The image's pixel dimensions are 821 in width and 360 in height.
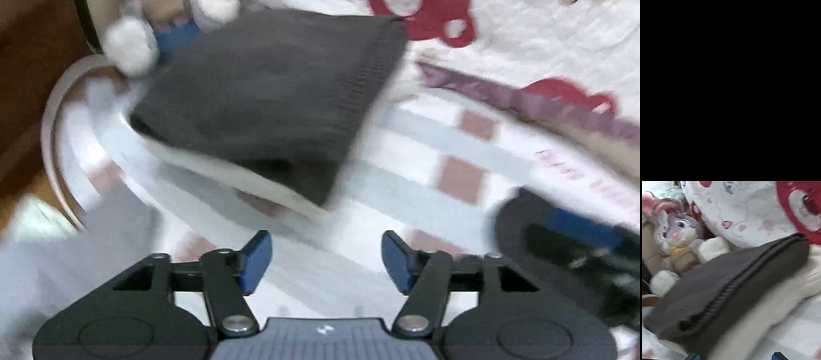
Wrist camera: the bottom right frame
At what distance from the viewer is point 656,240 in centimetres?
83.1

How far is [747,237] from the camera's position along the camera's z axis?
2.338 feet

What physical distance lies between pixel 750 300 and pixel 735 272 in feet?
0.197

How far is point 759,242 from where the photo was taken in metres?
0.675

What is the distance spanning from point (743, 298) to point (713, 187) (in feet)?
1.911

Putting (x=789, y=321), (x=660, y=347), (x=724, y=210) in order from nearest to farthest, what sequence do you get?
(x=789, y=321) < (x=660, y=347) < (x=724, y=210)

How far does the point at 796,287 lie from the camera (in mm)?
433

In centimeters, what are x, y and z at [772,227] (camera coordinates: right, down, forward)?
(12.1, -13.0, 64.9)

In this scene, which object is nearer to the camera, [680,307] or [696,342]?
[696,342]

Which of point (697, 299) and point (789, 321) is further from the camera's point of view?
point (789, 321)

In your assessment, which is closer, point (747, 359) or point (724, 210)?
point (747, 359)

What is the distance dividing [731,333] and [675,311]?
104 millimetres

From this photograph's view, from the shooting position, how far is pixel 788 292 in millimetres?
424

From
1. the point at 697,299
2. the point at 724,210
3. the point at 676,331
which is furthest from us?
the point at 724,210

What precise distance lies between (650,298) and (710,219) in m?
0.352

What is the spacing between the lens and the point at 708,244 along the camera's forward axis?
0.773 metres

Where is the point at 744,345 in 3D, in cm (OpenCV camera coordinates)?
(2.3, 12.5, 35.6)

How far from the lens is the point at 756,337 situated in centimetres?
37.2

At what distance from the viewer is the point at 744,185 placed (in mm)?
652

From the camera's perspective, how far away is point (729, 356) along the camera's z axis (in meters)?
0.337

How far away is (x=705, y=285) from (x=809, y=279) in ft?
0.696

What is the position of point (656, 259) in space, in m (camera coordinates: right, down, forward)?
(-0.310, -0.054, 0.896)

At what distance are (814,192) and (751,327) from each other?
33.4 cm
